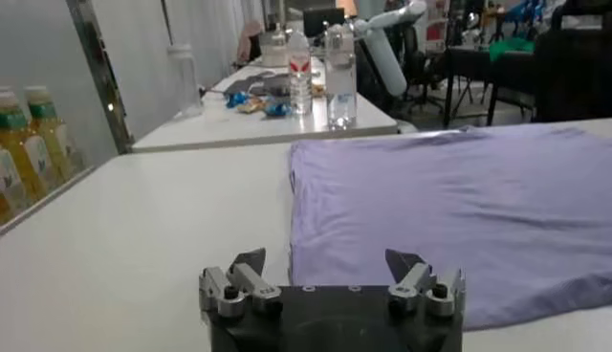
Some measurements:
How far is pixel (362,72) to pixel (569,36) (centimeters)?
158 cm
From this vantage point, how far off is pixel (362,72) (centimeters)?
265 cm
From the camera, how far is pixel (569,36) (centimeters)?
122 cm
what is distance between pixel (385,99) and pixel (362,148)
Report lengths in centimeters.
194 cm
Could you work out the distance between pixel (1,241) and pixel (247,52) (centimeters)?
458 cm
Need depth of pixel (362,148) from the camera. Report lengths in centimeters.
57 cm
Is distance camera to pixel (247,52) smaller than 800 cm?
yep
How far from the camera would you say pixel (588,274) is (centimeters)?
26 cm
